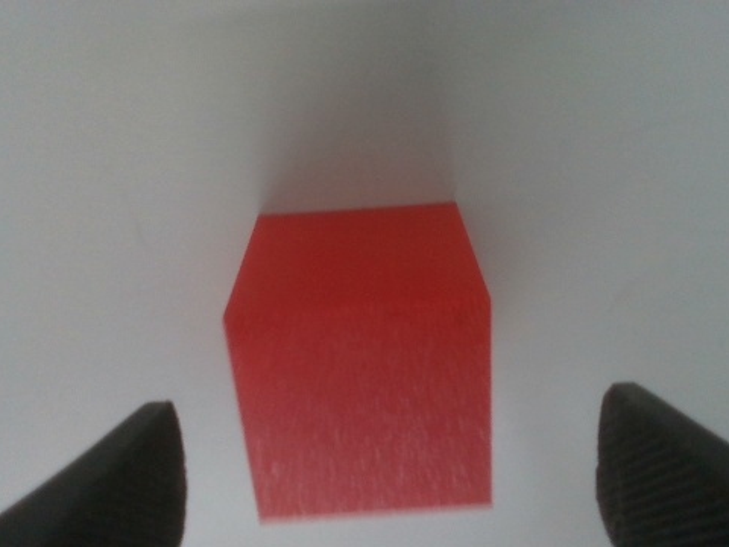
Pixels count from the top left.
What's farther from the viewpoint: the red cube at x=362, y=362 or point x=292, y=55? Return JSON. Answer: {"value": "point x=292, y=55"}
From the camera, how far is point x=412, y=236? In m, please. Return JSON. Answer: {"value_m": 0.148}
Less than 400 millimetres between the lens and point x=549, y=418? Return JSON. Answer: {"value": true}
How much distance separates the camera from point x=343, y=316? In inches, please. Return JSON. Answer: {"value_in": 4.7}
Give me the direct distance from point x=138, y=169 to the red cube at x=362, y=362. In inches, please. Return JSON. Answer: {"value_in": 3.0}
